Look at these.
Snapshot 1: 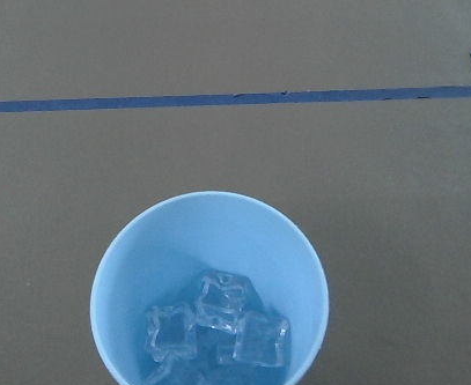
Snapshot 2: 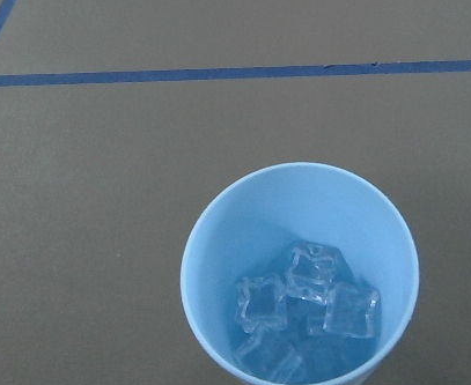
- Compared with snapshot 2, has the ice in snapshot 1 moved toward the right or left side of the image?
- left
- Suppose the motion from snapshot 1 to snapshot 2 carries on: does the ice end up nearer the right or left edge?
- right
